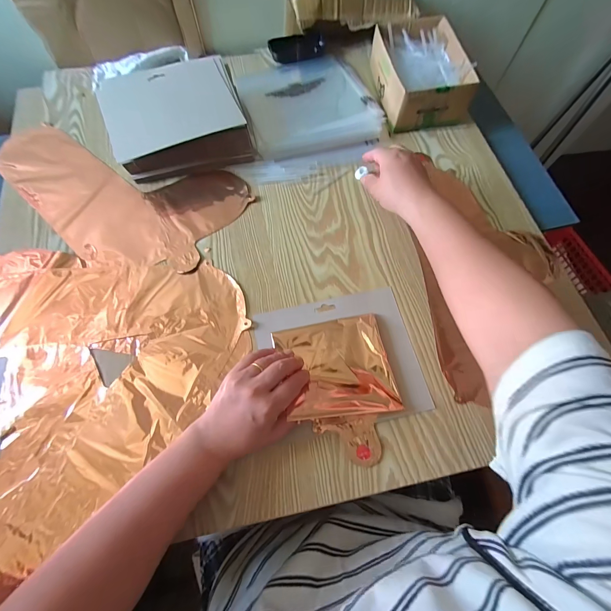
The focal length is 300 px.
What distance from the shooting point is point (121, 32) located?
1.821 ft

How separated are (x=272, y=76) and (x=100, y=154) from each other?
0.354 meters

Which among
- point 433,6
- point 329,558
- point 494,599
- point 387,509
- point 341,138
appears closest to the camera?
point 494,599

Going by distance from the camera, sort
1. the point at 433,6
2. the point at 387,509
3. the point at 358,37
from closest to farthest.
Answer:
the point at 387,509
the point at 358,37
the point at 433,6

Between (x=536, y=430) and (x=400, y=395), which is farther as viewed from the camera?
(x=400, y=395)

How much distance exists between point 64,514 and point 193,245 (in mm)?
353

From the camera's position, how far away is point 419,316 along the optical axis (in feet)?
1.298

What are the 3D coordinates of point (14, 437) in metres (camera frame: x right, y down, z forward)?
(-0.338, 0.153, 0.343)

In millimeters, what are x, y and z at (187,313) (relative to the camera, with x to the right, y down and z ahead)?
(-159, 11, 398)

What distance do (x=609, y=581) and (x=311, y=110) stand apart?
65.8 cm

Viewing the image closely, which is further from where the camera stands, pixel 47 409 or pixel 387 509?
pixel 387 509

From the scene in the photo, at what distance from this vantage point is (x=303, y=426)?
34.3 cm

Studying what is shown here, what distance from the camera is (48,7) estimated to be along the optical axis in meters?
0.516

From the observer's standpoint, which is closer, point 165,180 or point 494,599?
point 494,599

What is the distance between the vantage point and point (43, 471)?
1.087 ft

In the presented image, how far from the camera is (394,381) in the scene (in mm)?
354

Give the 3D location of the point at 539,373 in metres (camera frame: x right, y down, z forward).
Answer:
(0.177, 0.051, 0.223)

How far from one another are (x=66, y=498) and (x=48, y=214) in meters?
0.402

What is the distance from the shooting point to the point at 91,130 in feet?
1.751

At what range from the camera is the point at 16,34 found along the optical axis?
0.827 metres

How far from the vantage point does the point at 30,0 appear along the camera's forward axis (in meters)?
0.505

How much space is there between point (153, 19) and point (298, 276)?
1.898 ft

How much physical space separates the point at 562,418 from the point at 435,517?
0.368 metres
